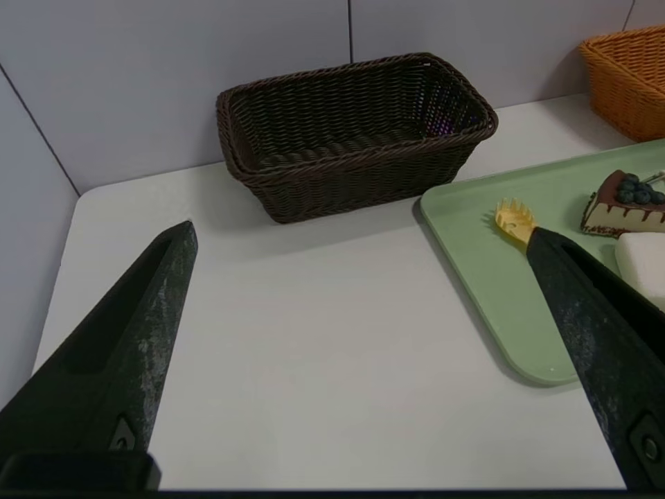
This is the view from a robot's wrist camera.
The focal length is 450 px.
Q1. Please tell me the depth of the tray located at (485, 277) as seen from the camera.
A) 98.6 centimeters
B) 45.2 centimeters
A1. B

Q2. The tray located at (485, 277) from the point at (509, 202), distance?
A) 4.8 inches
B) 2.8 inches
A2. A

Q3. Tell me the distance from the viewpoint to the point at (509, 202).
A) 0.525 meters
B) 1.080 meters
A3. A

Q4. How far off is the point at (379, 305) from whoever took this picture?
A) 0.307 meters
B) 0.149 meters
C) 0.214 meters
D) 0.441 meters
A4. D

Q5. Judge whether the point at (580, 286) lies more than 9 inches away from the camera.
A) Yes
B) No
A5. B

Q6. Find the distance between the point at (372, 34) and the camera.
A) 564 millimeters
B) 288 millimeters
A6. A

